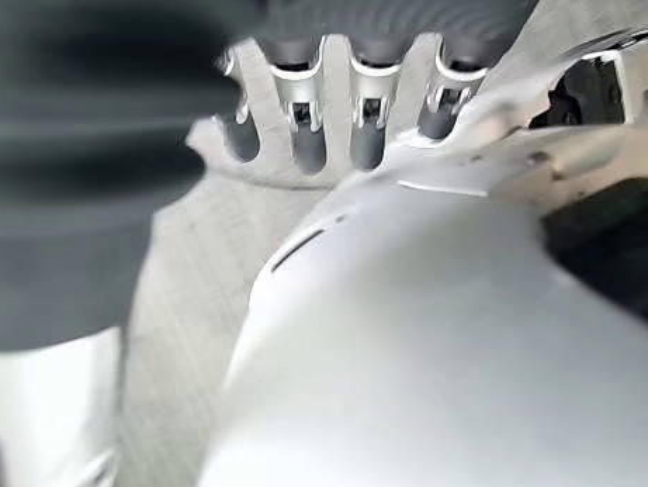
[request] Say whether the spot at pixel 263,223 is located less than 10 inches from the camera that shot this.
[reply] no
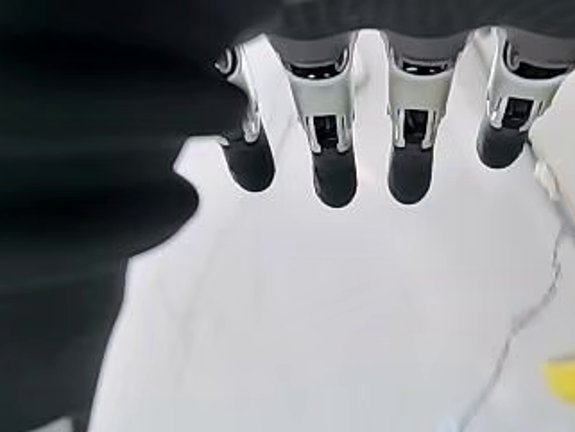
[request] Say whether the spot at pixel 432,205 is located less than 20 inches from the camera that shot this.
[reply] no
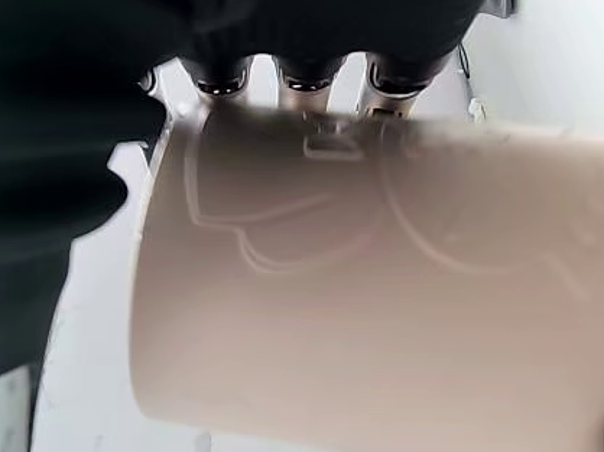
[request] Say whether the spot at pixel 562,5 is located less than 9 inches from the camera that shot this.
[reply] no
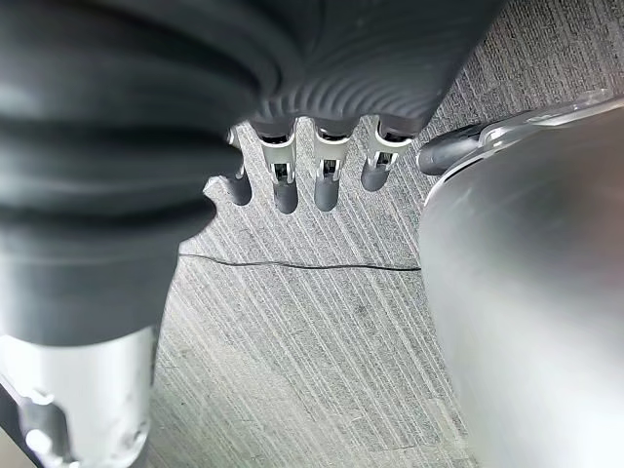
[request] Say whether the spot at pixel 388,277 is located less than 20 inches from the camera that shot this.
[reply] no
